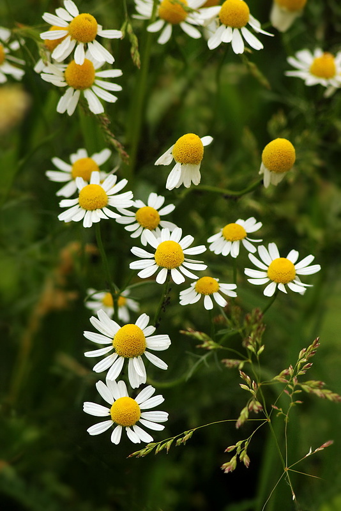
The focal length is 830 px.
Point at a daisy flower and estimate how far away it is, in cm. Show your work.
Pixel: (126, 347)
Opposite edges: (84, 332), (167, 366)
Size in pixels = √((167 - 84)² + (366 - 332)²) = 90 px
Actual size ≈ 2.1 cm
Distance = focal length · actual size / size in pixels = 830 · 2.1 / 90 = 19.4 cm
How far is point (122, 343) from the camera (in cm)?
19.4
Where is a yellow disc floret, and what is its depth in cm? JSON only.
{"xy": [279, 156], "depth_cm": 21.4}
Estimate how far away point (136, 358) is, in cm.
19.5
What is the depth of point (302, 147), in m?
0.284
